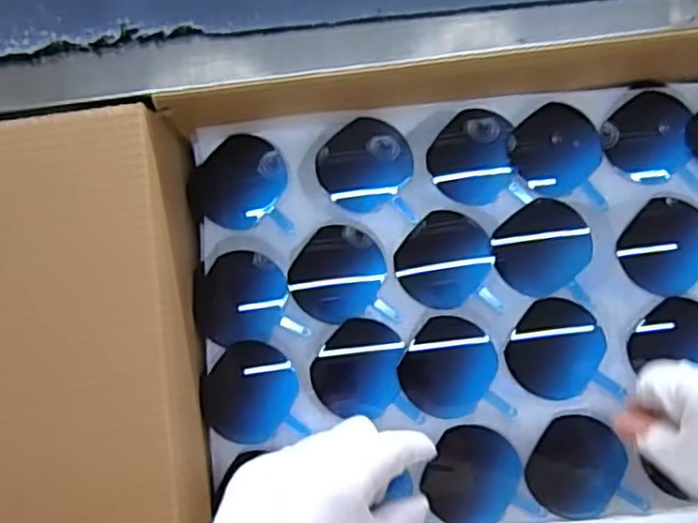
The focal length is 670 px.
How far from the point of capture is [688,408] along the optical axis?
33.8 centimetres

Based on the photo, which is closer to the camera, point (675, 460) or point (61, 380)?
point (675, 460)

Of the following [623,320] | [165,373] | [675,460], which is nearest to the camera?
[675,460]

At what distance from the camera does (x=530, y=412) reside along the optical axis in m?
0.428

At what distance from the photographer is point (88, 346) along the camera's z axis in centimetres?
38.9

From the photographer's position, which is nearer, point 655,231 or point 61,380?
point 61,380

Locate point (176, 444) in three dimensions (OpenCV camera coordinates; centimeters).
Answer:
(-9.7, 10.3, 37.8)

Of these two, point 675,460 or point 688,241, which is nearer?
point 675,460

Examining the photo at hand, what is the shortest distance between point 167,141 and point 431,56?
176mm

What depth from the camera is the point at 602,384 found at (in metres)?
0.425

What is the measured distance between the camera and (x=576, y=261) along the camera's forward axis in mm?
440

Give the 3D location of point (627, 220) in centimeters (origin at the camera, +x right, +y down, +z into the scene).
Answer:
(18.2, -2.7, 44.1)

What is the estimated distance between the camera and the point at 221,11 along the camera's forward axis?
0.405 meters

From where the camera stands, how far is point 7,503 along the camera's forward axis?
0.380 metres

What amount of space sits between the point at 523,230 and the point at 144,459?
0.271 meters

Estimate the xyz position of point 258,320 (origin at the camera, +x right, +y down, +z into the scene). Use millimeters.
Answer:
(-59, 38, 438)

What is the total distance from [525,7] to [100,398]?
343 mm

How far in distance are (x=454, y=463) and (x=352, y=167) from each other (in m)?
0.248

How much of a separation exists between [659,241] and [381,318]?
0.189 meters

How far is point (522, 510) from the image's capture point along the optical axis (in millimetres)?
422

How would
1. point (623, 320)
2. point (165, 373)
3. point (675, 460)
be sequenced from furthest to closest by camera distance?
point (623, 320)
point (165, 373)
point (675, 460)

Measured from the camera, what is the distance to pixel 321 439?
36.6 cm

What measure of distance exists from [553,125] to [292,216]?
0.245 meters
